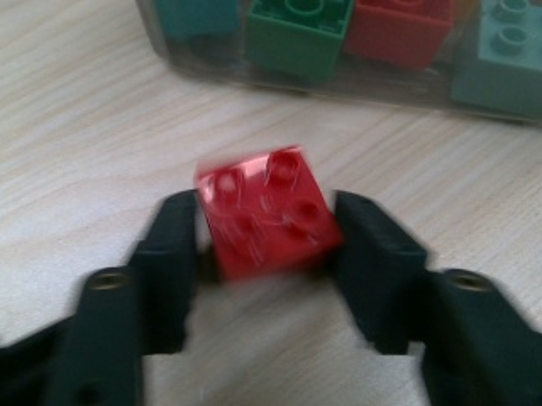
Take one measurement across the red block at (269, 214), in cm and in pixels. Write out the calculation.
Actual size ≈ 2.8 cm
Endpoints: (210, 231), (325, 199)
Size in pixels = √((325 − 210)² + (231 − 199)²) = 119 px
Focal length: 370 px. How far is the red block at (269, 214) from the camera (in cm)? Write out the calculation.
Depth = focal length × actual size / size in pixels = 370 × 2.8 / 119 = 8.7 cm
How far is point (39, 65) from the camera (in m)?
0.151
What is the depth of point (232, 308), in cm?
10.5
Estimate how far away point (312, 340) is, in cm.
10.0
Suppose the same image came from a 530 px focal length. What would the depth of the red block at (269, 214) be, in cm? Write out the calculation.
Depth = focal length × actual size / size in pixels = 530 × 2.8 / 119 = 12.5 cm
